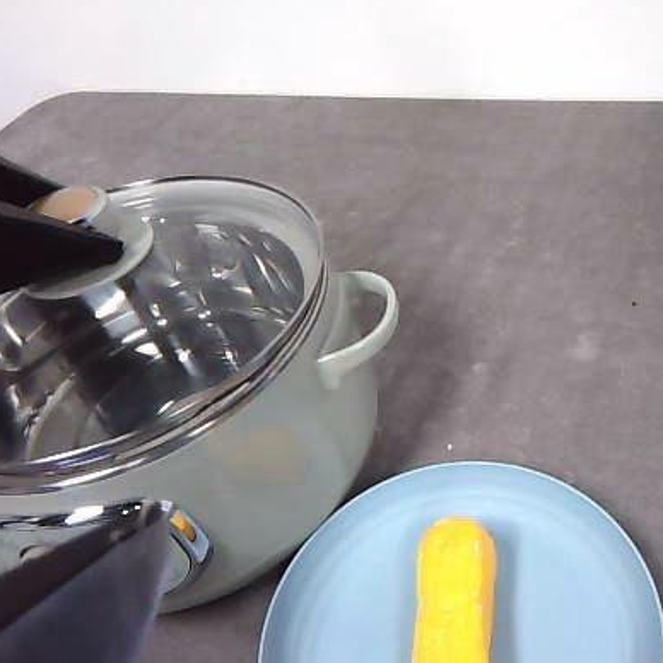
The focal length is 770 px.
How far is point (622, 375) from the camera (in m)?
0.508
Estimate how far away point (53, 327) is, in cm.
47.4
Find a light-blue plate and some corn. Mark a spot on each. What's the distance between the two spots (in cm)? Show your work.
Light-blue plate: pixel (581, 636), depth ≈ 38.8 cm
Corn: pixel (455, 568), depth ≈ 38.5 cm
Difference across the image ≈ 7.3 cm
Depth difference = 38.8 - 38.5 = 0.3 cm
Straight-line distance = √(difference across the image² + depth difference²) = √(7.3² + 0.3²) = 7.3 cm
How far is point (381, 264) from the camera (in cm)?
63.2
